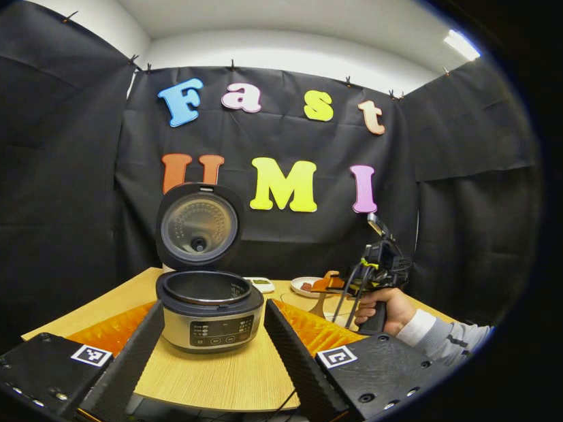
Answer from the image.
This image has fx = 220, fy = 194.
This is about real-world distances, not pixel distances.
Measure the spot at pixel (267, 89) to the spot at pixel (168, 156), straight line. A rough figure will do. approx 29 in
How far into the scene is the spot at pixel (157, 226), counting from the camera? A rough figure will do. That's 17 in.
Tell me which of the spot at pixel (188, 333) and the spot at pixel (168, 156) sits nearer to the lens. The nearer one is the spot at pixel (188, 333).
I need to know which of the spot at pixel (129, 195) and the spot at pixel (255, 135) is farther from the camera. The spot at pixel (255, 135) is the farther one.
